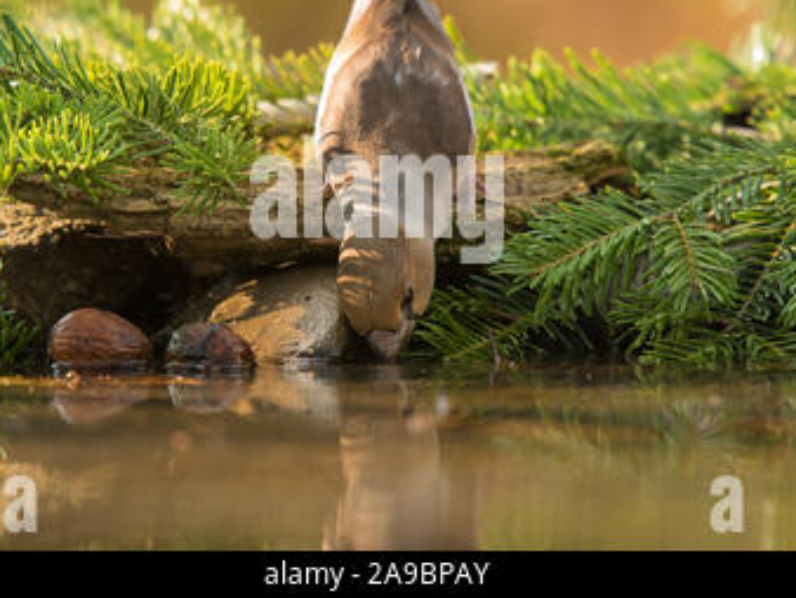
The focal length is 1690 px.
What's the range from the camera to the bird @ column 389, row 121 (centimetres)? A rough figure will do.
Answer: 60 centimetres
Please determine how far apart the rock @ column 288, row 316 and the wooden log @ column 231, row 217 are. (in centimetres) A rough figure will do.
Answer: 4 centimetres
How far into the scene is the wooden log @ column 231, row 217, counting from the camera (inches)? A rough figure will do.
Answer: 25 inches
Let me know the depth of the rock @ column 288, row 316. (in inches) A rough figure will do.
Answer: 25 inches
